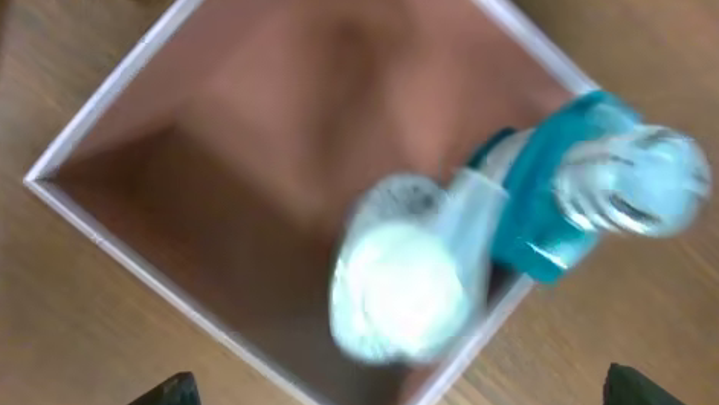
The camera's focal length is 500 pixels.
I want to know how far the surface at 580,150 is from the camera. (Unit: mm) Its depth is about 153 mm.
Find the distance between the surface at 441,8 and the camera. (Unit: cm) About 25.8 cm from the camera.
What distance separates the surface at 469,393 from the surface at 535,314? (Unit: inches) It's about 2.6 in.
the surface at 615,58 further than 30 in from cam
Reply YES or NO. NO
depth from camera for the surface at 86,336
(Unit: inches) It's 11.7 in away.
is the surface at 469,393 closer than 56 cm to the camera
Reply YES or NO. YES
